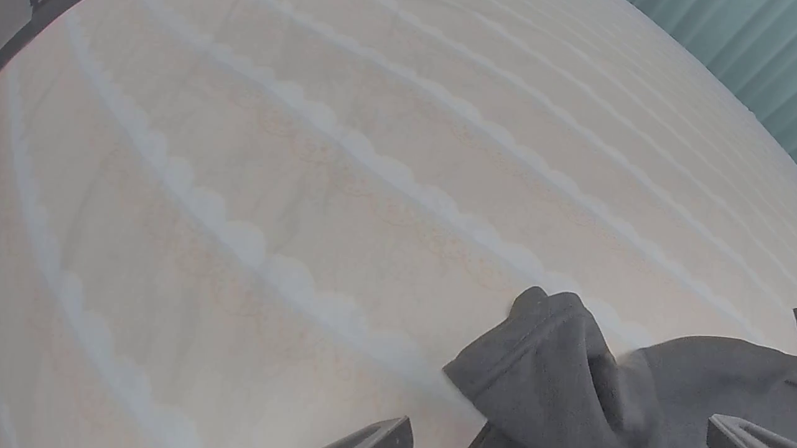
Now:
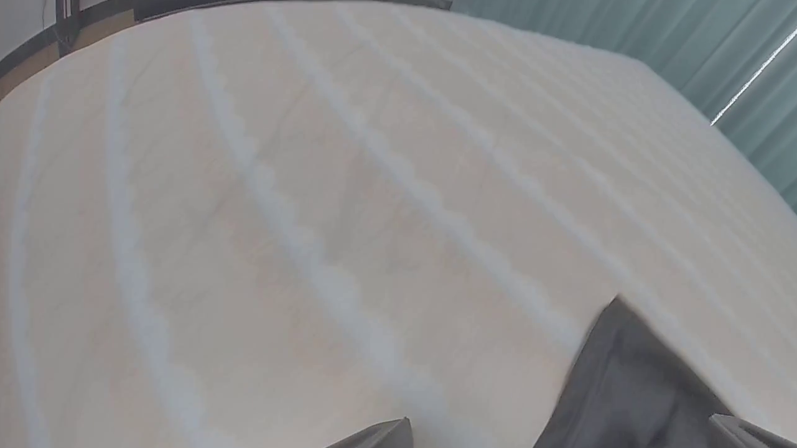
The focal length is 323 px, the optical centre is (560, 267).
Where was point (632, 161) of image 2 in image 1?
[528, 17]
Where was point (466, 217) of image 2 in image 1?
[377, 50]
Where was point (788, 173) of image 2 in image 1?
[712, 46]
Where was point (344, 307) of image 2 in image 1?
[290, 103]
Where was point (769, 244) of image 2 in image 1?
[679, 90]
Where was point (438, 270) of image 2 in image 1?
[357, 79]
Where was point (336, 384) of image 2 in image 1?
[288, 144]
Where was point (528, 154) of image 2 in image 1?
[426, 12]
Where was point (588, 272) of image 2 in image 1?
[482, 80]
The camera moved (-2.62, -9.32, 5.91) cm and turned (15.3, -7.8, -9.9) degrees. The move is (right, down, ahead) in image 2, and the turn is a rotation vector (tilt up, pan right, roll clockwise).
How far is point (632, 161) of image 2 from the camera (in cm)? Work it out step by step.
Match in image 1: (528, 17)
Lens distortion: too large to triangulate
Depth ≈ 37.0 cm
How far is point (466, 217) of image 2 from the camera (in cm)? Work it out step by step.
Match in image 1: (377, 50)
Lens distortion: too large to triangulate
Depth ≈ 19.0 cm
